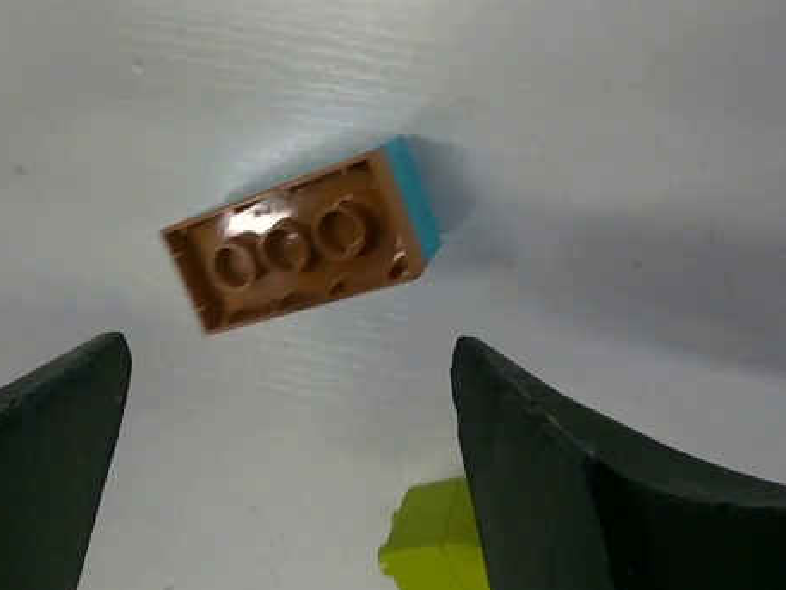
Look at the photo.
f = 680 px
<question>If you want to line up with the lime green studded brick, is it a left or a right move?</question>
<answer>right</answer>
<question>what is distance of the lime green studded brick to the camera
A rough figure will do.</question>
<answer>19 centimeters</answer>
